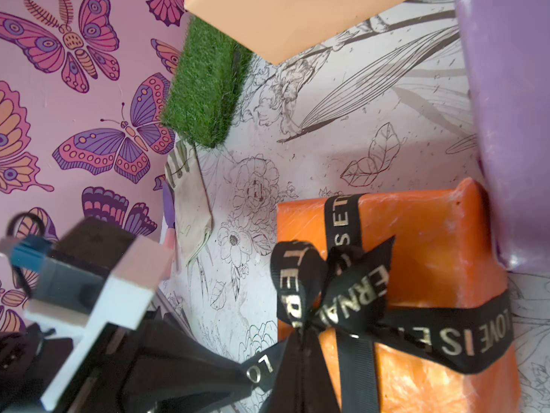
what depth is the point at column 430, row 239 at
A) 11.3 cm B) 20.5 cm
A
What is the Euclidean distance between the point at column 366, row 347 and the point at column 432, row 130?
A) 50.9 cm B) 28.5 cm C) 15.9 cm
C
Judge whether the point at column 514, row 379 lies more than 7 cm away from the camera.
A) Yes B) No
A
